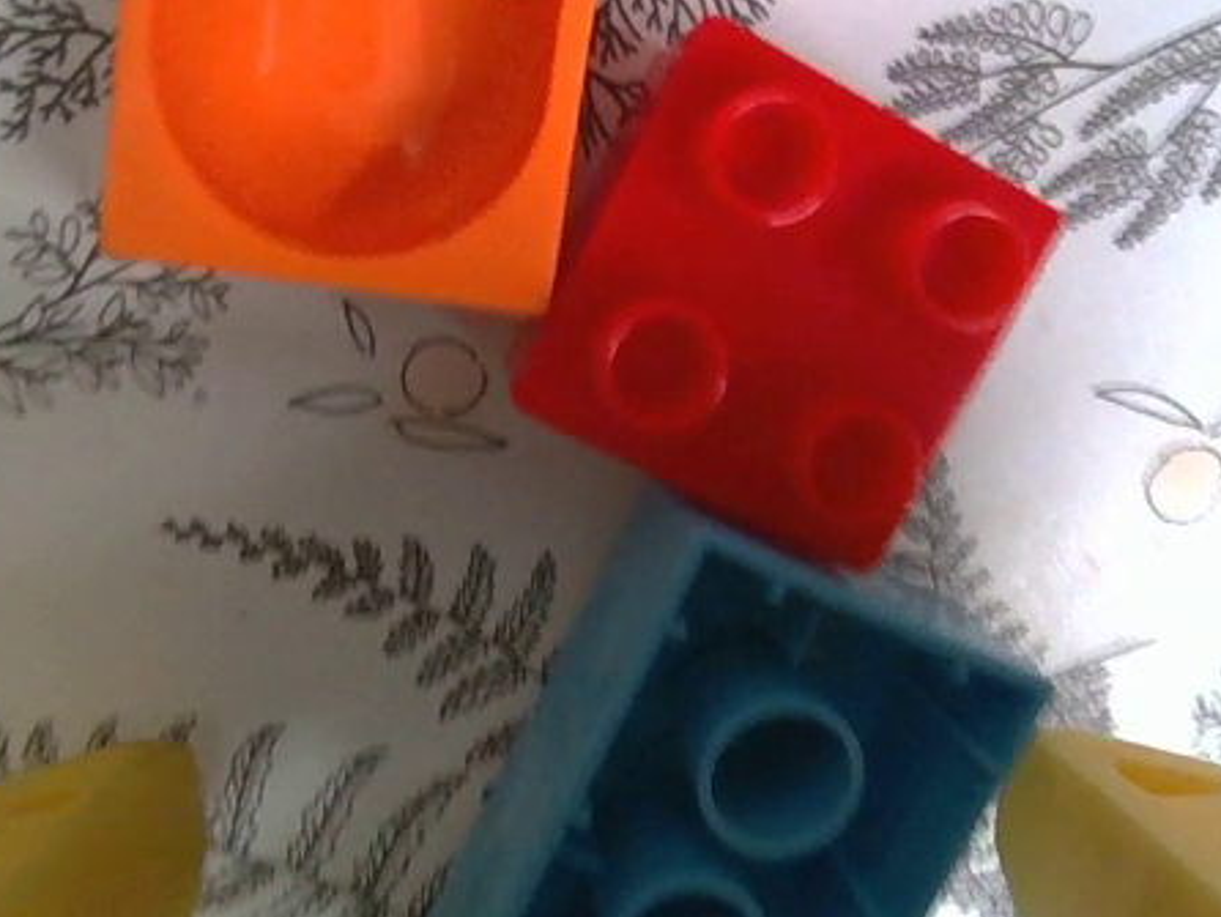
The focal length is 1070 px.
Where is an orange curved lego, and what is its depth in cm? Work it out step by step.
Pixel: (343, 64)
Edge pixels: (119, 15), (582, 84)
Size in pixels = √((582 - 119)² + (84 - 15)²) = 468 px
Physical size ≈ 3.2 cm
Depth = focal length × physical size / size in pixels = 1070 × 3.2 / 468 = 7.3 cm
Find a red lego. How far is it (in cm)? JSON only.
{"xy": [795, 296], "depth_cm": 7.7}
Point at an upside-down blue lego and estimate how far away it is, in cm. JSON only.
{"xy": [754, 817], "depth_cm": 8.2}
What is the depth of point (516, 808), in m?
0.091
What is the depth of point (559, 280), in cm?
7.8
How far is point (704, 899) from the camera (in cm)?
8.4
